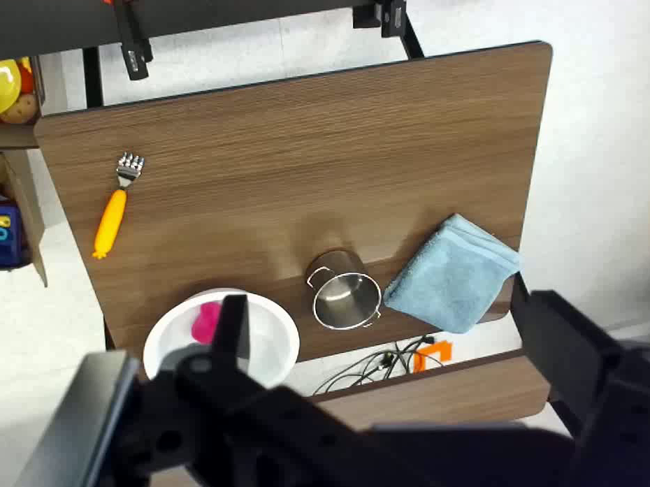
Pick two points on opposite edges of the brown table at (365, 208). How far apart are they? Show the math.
True span ≈ 64.1 cm
Endpoints: (81, 252), (529, 184)
Span in the image = √((529 - 81)² + (252 - 184)²) = 453 px
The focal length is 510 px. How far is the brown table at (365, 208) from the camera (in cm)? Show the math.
Distance = focal length × true span / span in the image = 510 × 64.1 / 453 = 72.2 cm
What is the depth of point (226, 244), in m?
0.72
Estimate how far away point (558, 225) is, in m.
1.79
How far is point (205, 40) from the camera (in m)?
1.23
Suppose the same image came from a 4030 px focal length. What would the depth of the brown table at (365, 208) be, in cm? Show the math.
Distance = focal length × true span / span in the image = 4030 × 64.1 / 453 = 570.2 cm
